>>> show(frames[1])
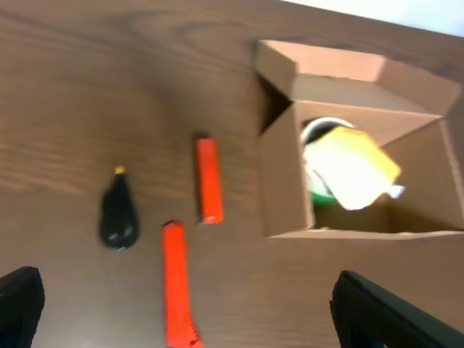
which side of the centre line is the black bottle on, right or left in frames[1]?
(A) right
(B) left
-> (B)
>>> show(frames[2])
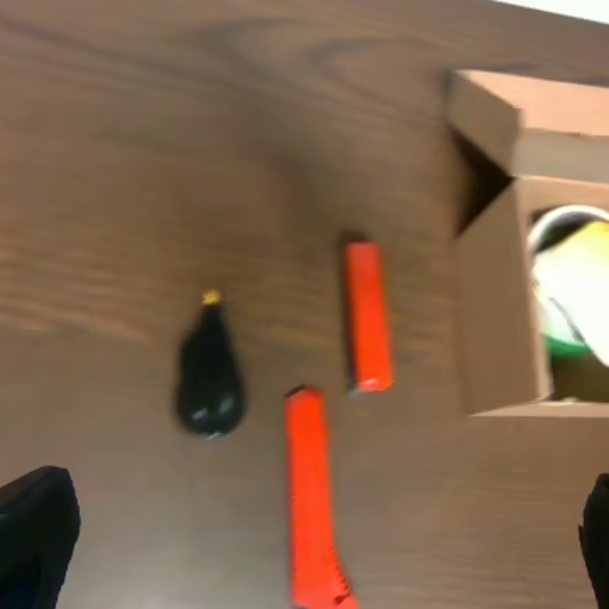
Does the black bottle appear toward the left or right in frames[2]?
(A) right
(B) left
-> (B)
